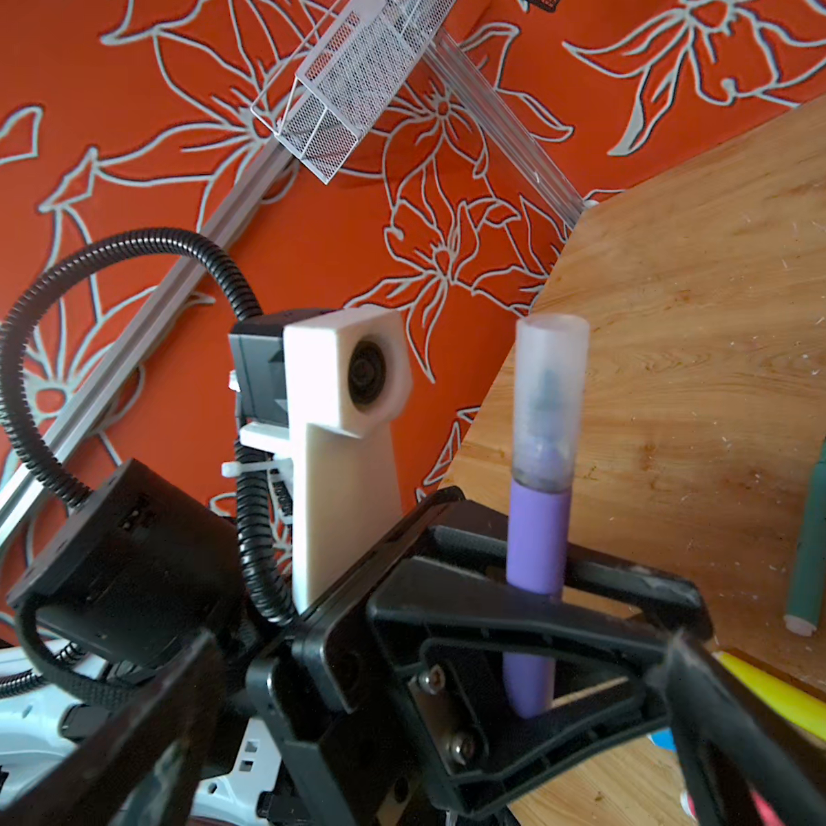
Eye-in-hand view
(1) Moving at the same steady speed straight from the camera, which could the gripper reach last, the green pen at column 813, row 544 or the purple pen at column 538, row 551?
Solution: The green pen
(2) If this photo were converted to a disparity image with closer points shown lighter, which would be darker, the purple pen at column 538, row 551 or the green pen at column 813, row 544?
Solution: The green pen
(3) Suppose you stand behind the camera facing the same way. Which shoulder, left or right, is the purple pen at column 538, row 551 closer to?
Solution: Right
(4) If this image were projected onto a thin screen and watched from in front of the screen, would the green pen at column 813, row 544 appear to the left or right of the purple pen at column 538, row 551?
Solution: Right
